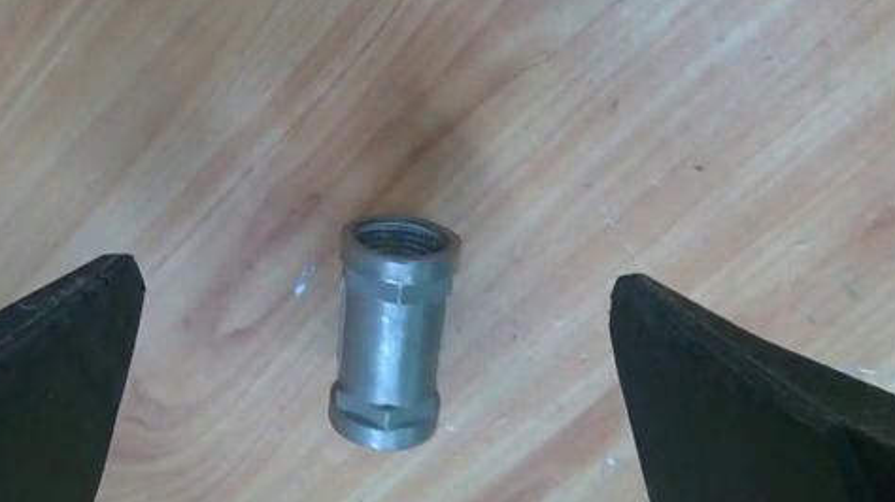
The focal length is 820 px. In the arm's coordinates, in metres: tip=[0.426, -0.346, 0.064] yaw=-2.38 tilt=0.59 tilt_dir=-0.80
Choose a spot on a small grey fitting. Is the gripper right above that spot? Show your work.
Small grey fitting: pixel (399, 248)
Going straight down, the gripper lands at: (375, 236)
Error right in the picture ≈ 0.005 m
Error up in the picture ≈ -0.002 m
Picture right, in the arm's axes = (cos(yaw), sin(yaw)) = (cos(-2.38), sin(-2.38)) = (-0.724, -0.690)
Picture up, in the arm's axes = (-sin(yaw), cos(yaw)) = (0.690, -0.724)
Move = error right · picture right + error up · picture up = 0.005 · (-0.724, -0.690) + (-0.002) · (0.690, -0.724) = (-0.005, -0.002) m
Target = tip + move = (0.426, -0.346) + (-0.005, -0.002) = (0.421, -0.348) m
Length of the move = √((-0.005)² + (-0.002)²) = 0.005 m
Lined up (within 0.02 m)? 0.005 < 0.02, so yes
